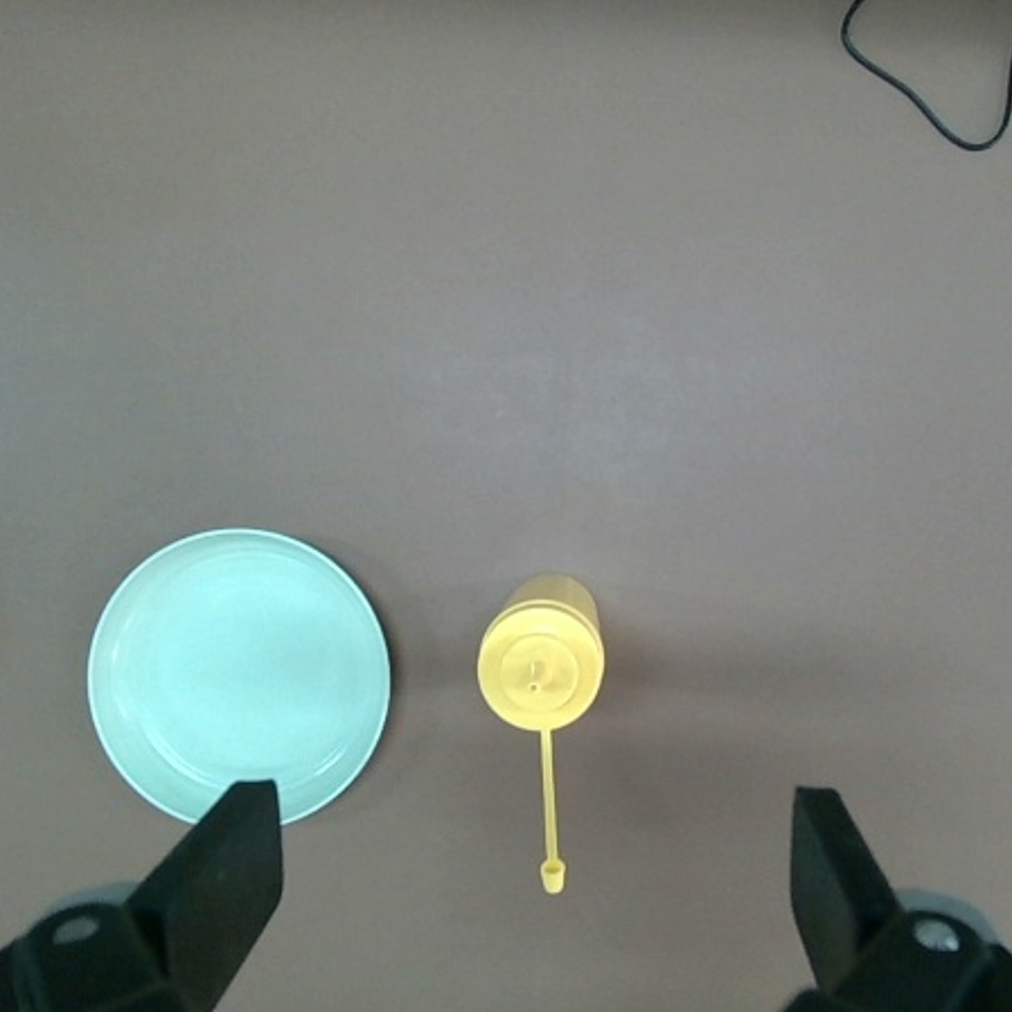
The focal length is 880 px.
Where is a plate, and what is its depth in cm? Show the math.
Position in the image: (240, 666)
Endpoints: (89, 676), (388, 676)
Apparent size = 388 − 89 = 299 px
Real size ≈ 19.6 cm
Depth = focal length × real size ÷ apparent size = 880 × 19.6 ÷ 299 = 57.7 cm
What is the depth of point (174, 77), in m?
0.59
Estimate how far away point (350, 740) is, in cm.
57.8
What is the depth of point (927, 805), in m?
0.59
